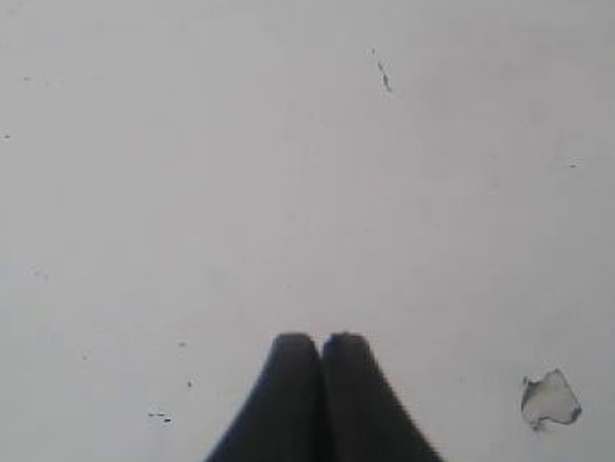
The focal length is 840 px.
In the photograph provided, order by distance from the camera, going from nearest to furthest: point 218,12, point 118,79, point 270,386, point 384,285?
point 270,386
point 384,285
point 118,79
point 218,12

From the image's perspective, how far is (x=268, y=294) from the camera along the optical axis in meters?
0.35

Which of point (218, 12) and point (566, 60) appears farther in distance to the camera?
point (218, 12)

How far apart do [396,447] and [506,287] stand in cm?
25.8

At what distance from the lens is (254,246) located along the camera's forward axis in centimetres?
36.8

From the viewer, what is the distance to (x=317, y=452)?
0.298 ft

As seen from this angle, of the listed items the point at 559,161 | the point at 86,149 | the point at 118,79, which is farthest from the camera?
the point at 118,79

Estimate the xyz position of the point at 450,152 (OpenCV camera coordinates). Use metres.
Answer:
(0.068, -0.038, 0.399)

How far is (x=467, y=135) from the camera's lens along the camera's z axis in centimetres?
40.6

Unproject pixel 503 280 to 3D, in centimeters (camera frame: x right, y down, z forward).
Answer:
(7.9, 2.0, 33.9)

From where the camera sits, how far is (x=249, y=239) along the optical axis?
372mm

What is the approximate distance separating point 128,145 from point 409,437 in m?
0.36

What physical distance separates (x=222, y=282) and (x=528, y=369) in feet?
0.42

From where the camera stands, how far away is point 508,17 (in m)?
0.48

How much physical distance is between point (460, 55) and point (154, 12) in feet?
0.66

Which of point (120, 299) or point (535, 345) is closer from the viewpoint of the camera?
point (535, 345)

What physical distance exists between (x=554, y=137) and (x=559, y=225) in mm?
60

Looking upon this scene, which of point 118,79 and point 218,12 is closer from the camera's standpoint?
point 118,79

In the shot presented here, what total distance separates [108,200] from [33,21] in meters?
0.20

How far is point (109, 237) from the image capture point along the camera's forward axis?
38.3 centimetres

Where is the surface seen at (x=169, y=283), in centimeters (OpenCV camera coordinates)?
(-5.9, 2.2, 35.8)

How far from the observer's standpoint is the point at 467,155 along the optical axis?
39.6 cm

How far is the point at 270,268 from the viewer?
1.175ft
